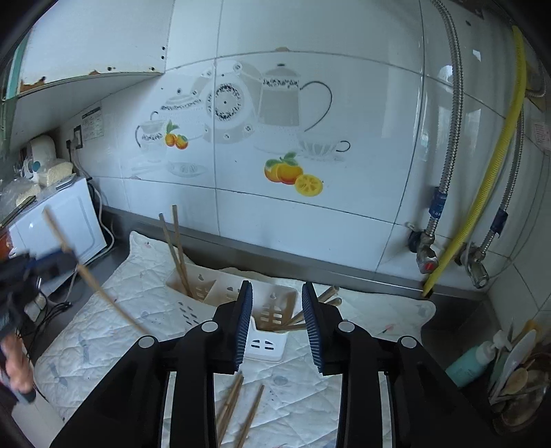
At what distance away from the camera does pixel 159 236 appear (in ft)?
1.604

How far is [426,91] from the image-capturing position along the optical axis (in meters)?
0.193

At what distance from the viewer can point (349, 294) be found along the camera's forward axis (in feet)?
1.218

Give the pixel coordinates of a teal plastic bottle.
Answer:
(470, 364)

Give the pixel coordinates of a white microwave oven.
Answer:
[65,221]

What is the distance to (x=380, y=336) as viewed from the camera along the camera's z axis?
1.205 ft

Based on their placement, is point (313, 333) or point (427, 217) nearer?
point (313, 333)

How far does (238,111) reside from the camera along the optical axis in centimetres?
30.3

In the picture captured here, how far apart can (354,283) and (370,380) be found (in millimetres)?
350

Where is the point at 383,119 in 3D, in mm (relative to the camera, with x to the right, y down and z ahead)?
(156, -165, 243)

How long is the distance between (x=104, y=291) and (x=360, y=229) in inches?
23.94

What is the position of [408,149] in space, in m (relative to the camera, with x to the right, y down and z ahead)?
(0.199, -0.126, 0.251)

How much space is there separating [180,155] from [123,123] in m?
0.224

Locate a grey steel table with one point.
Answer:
(458,300)

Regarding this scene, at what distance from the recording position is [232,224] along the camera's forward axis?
0.424m

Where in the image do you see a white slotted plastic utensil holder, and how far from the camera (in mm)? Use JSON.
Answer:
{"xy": [267, 339], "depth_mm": 285}

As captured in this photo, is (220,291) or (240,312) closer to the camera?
(240,312)

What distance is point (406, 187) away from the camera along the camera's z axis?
0.281 meters

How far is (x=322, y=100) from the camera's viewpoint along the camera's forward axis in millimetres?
258

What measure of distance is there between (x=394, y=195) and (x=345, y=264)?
6.36 inches

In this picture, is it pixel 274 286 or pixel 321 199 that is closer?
pixel 274 286
